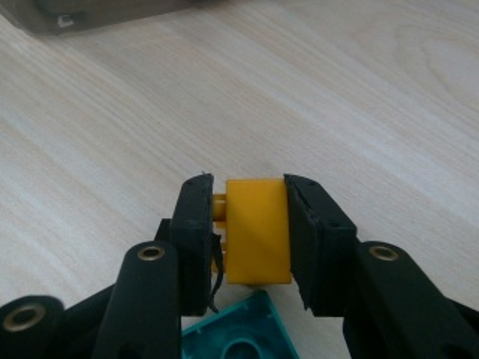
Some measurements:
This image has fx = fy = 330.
If you stretched a string from the yellow brick at 258,228 straight to the teal brick at 241,332, how long would it be?
=> approximately 3.4 cm
What length does the yellow brick at 258,228 have?
=> approximately 3.0 cm
What is the depth value of the yellow brick at 258,228?
=> approximately 9.2 cm
